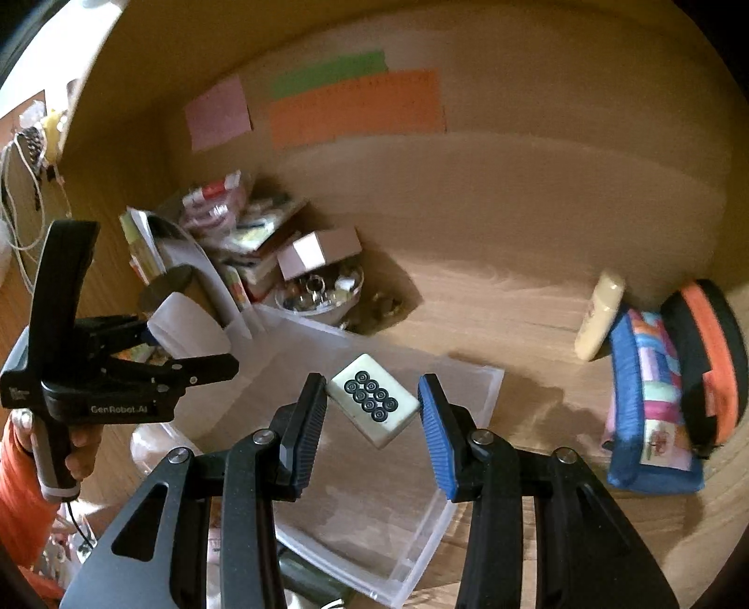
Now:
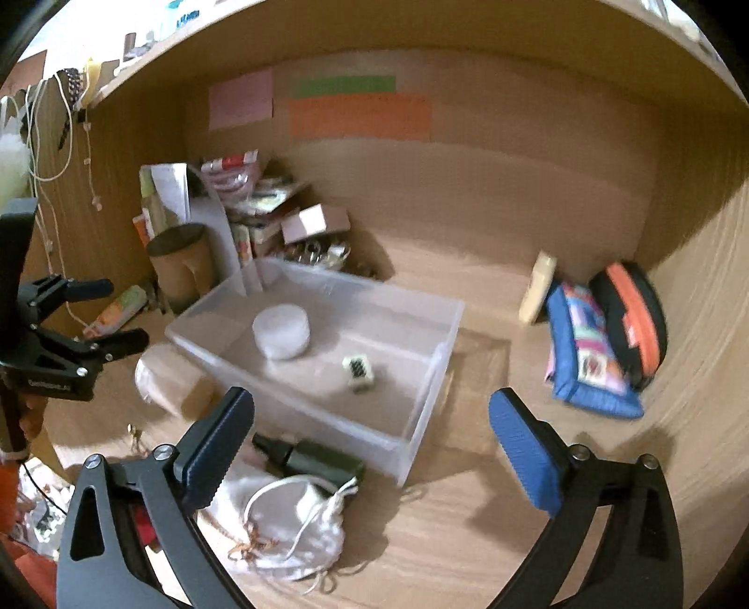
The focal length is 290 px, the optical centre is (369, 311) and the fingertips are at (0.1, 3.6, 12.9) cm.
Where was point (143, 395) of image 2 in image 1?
[141, 470]
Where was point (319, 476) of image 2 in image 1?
[302, 595]
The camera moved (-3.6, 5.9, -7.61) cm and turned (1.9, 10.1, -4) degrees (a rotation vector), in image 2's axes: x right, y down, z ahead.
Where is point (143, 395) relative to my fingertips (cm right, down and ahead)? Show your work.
Same point in image 1: (141, 470)
Lens distortion: too large to triangulate
Depth by eye ≈ 21.0 cm
Right of the camera ≈ -22.2 cm
Down from the camera ≈ 8.2 cm
Offset = (right, down, depth) − fingertips = (-22.2, 8.2, 21.0) − (0.1, 3.6, 12.9) = (-22.3, 4.6, 8.1) cm
If I closed now, would that point be between the fingertips? no
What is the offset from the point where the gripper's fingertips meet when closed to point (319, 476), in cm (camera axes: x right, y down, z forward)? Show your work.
Same point in image 1: (302, 595)
Lens distortion: too large to triangulate
Depth by eye ≈ 17.9 cm
Right of the camera ≈ -3.6 cm
Down from the camera ≈ 11.7 cm
Offset = (right, down, depth) − fingertips = (-3.6, 11.7, 17.9) − (0.1, 3.6, 12.9) = (-3.7, 8.1, 5.0) cm
If I closed now, would that point be between the fingertips? no
